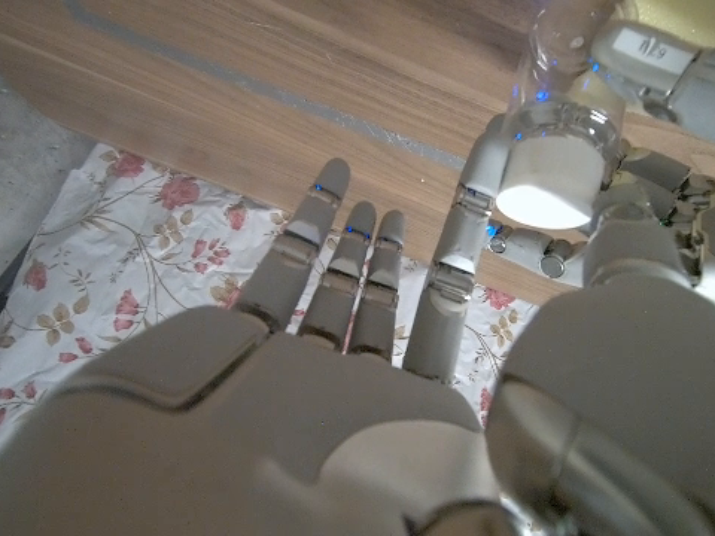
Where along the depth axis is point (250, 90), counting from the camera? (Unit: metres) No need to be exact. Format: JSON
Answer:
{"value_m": 0.36}
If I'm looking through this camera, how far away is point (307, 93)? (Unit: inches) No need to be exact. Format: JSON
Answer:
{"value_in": 13}
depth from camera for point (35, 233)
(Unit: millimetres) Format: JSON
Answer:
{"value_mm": 593}
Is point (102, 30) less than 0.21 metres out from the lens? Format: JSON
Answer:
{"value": false}
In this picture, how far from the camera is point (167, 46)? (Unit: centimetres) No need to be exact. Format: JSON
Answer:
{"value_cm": 35}
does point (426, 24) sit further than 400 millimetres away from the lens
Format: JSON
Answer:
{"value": false}
